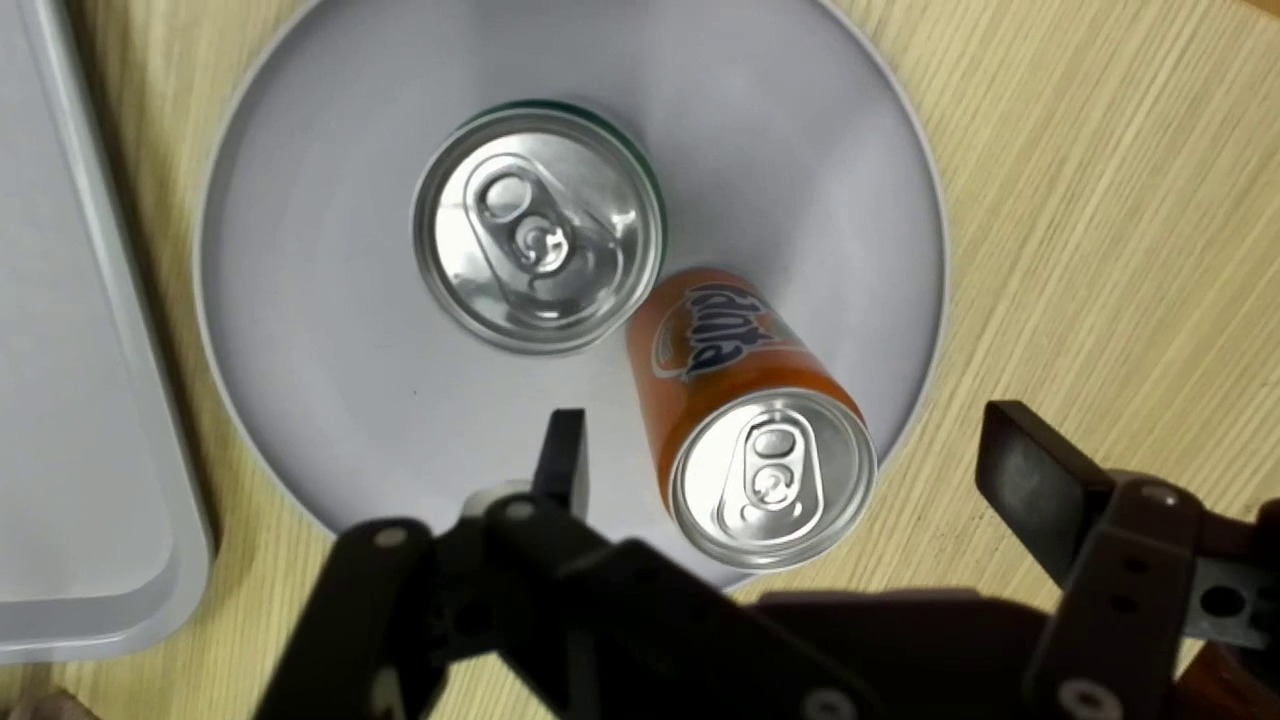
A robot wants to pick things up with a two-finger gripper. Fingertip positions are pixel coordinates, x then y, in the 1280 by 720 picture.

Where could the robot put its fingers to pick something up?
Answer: [[386, 170], [691, 250]]

